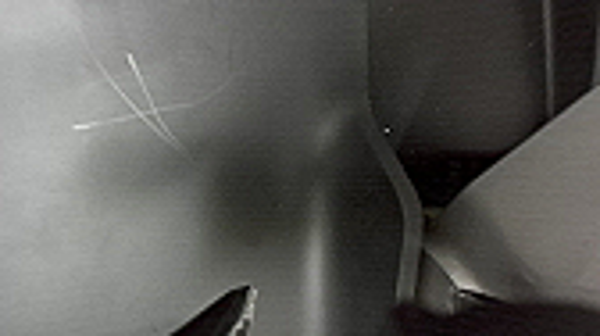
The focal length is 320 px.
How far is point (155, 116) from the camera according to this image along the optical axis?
14.2cm

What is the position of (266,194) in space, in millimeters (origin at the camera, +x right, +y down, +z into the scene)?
(-15, 9, 163)

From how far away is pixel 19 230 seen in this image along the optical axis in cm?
13.3

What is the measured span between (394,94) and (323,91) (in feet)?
0.22

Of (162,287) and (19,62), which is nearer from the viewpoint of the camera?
(19,62)

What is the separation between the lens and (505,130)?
0.24m

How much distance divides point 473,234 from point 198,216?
0.400 feet

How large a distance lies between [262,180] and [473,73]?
0.570 feet

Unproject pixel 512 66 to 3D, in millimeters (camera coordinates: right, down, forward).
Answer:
(161, -83, 237)

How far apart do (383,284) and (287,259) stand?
0.165 ft

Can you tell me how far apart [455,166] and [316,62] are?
5.29 inches

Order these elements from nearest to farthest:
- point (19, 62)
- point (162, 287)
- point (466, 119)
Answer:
point (19, 62) < point (162, 287) < point (466, 119)

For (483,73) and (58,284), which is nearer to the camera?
(58,284)

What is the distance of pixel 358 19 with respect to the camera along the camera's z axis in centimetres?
16.3

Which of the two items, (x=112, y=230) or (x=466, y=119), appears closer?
(x=112, y=230)

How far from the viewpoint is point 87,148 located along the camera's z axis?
5.35 inches

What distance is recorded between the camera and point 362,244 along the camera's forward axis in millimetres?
158

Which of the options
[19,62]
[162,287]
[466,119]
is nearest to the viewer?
[19,62]

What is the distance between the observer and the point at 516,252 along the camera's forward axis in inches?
4.62

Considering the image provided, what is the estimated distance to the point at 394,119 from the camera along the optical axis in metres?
0.21

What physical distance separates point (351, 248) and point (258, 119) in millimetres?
79

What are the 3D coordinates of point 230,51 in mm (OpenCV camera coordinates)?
(-30, -58, 147)

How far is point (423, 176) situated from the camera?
22.1 centimetres
